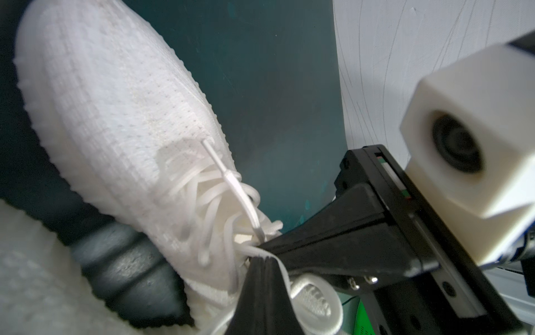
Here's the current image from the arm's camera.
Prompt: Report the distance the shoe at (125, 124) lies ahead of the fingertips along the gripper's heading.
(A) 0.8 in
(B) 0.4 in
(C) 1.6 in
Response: A

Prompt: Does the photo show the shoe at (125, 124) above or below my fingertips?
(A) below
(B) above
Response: B

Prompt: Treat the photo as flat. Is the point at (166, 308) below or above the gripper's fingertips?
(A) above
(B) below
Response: B

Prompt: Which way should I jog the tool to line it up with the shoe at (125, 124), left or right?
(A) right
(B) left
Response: B

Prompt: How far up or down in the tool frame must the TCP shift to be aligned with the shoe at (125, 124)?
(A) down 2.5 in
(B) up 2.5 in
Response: B

